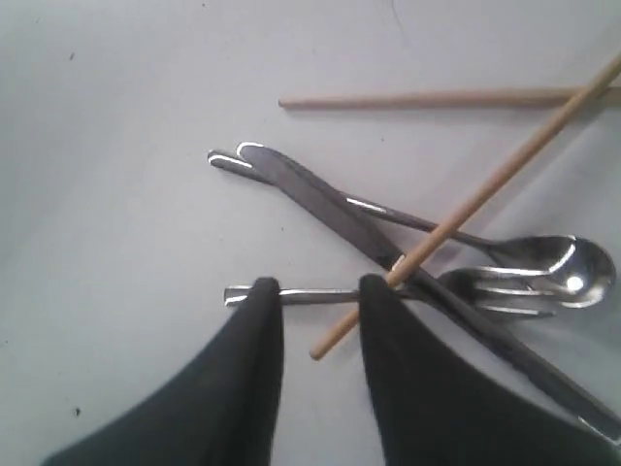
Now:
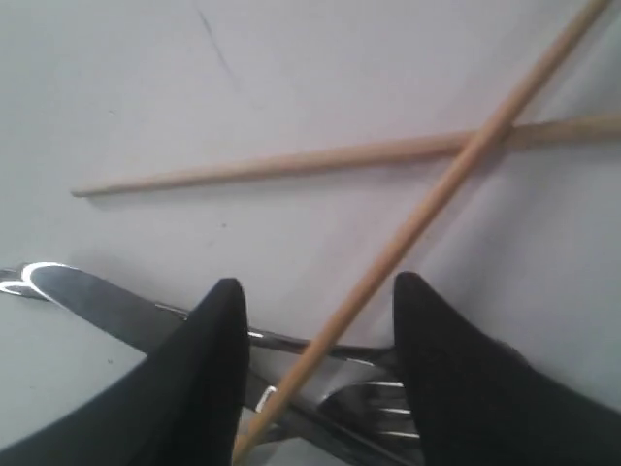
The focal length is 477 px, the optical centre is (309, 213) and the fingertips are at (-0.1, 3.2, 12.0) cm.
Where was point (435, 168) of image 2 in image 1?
[547, 116]
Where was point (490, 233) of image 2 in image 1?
[582, 168]
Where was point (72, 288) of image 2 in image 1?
[269, 163]
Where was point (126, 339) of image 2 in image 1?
[305, 206]
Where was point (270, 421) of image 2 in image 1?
[399, 279]
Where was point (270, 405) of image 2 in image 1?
[401, 267]
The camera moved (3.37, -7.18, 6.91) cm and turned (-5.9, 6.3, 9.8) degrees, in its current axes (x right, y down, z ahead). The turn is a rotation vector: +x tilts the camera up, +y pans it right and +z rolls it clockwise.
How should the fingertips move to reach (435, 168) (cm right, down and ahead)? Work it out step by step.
Same point in image 1: (547, 116)
Lens distortion: small
Corrected for the turn = (547, 116) rotated by (5.9, -6.3, -9.8) degrees = (467, 35)
Disparity in y = 35 - 168 = -133 px
Pixels from centre = 35 - 213 = -178 px
Depth = (focal length * move down - pixels from centre * move ahead) / disparity = (477 * (-7.18) - (-178) * 6.91) / (-133) = (-3424.86 - (-1229.98)) / (-133) = -2194.88 / (-133) = 16.5 cm
Right of the camera = (x - centre x) * depth / focal length = (435 - 309) * 16.5 / 477 = 4.4 cm
Down from the camera = (y - centre y) * depth / focal length = (168 - 213) * 16.5 / 477 = -1.6 cm
From the fingertips = (right, down, depth) - fingertips = (4.4, -1.6, 16.5) - (-0.1, 3.2, 12.0) = (4.5, -4.8, 4.5) cm
Between the fingers? no
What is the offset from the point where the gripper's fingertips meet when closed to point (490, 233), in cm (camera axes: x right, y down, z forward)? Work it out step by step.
Same point in image 1: (582, 168)
Lens distortion: small
Corrected for the turn = (582, 168) rotated by (5.9, -6.3, -9.8) degrees = (506, 82)
Disparity in y = 82 - 233 = -151 px
Pixels from centre = 82 - 213 = -131 px
Depth = (focal length * move down - pixels from centre * move ahead) / disparity = (477 * (-7.18) - (-131) * 6.91) / (-151) = (-3424.86 - (-905.21)) / (-151) = -2519.65 / (-151) = 16.7 cm
Right of the camera = (x - centre x) * depth / focal length = (490 - 309) * 16.7 / 477 = 6.3 cm
Down from the camera = (y - centre y) * depth / focal length = (233 - 213) * 16.7 / 477 = 0.7 cm
From the fingertips = (right, down, depth) - fingertips = (6.3, 0.7, 16.7) - (-0.1, 3.2, 12.0) = (6.4, -2.5, 4.7) cm
Between the fingers? no
